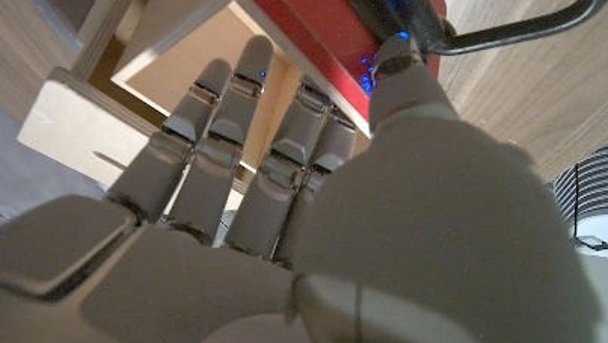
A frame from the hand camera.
Between the surface at (346, 80) and the surface at (555, 101), the one that lies farther from the camera is the surface at (555, 101).
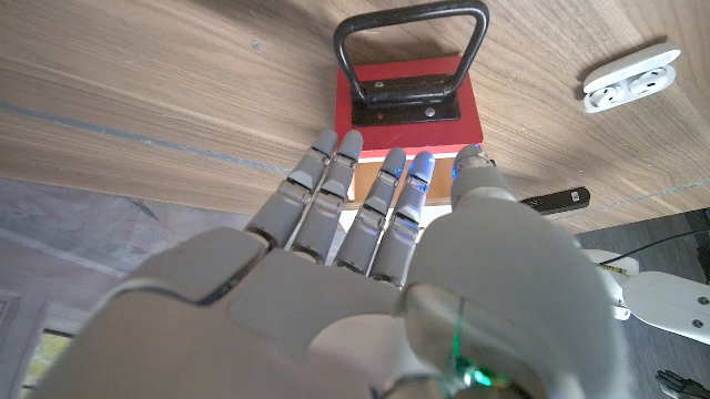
Between the surface at (561, 133) and the surface at (138, 32), the one that lies farther from the camera is the surface at (561, 133).
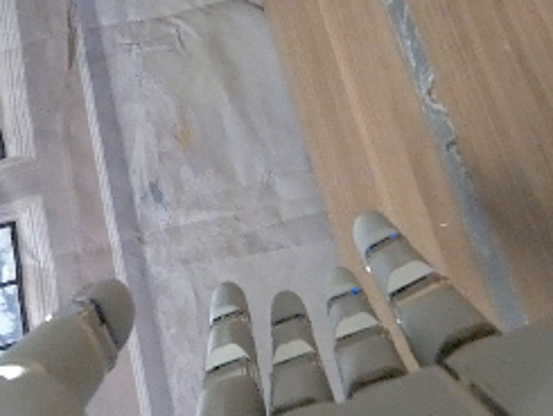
Between the surface at (256, 59) and the surface at (502, 73), the one that lies farther from the camera is the surface at (256, 59).
